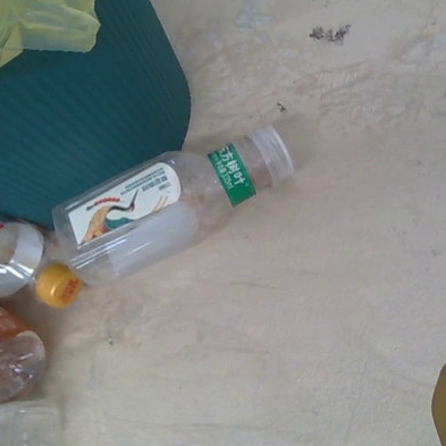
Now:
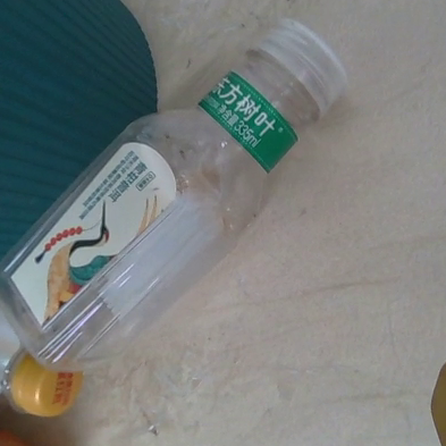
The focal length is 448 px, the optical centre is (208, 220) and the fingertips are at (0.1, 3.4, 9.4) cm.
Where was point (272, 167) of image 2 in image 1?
[236, 205]
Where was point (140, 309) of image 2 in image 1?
[131, 258]
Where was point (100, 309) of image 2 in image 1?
[113, 247]
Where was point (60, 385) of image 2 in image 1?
[67, 289]
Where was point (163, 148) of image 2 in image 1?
[180, 172]
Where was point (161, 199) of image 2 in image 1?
[169, 199]
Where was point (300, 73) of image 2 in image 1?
[267, 158]
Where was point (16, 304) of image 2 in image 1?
[66, 229]
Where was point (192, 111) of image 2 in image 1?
[202, 157]
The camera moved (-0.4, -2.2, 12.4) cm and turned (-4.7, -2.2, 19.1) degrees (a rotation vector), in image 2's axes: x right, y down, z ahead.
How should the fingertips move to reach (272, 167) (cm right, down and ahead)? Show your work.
In image 1: (236, 205)
Lens distortion: small
Corrected for the turn = (236, 205) rotated by (4.7, 2.2, -19.1) degrees = (241, 157)
Parallax in x = 241 - 272 = -31 px
Pixels from centre = 241 - 208 = 33 px
Depth = (focal length * move right - pixels from centre * move ahead) / parallax = (448 * (-0.4) - 33 * 12.4) / (-31) = (-179.2 - 409.2) / (-31) = -588.4 / (-31) = 19.0 cm
Right of the camera = (x - centre x) * depth / focal length = (272 - 208) * 19.0 / 448 = 2.7 cm
Down from the camera = (y - centre y) * depth / focal length = (167 - 220) * 19.0 / 448 = -2.2 cm
Offset = (right, down, depth) - fingertips = (2.7, -2.2, 19.0) - (0.1, 3.4, 9.4) = (2.6, -5.6, 9.6) cm
Between the fingers? no
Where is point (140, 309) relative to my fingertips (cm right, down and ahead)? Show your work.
In image 1: (131, 258)
Lens distortion: small
Corrected for the turn = (131, 258) rotated by (4.7, 2.2, -19.1) degrees = (159, 242)
Parallax in y = 242 - 309 = -67 px
Pixels from centre = 242 - 220 = 22 px
Depth = (focal length * move down - pixels from centre * move ahead) / parallax = (448 * (-2.2) - 22 * 12.4) / (-67) = (-985.6 - 272.8) / (-67) = -1258.4 / (-67) = 18.8 cm
Right of the camera = (x - centre x) * depth / focal length = (140 - 208) * 18.8 / 448 = -2.9 cm
Down from the camera = (y - centre y) * depth / focal length = (309 - 220) * 18.8 / 448 = 3.7 cm
Offset = (right, down, depth) - fingertips = (-2.9, 3.7, 18.8) - (0.1, 3.4, 9.4) = (-3.0, 0.3, 9.4) cm
Between the fingers? no
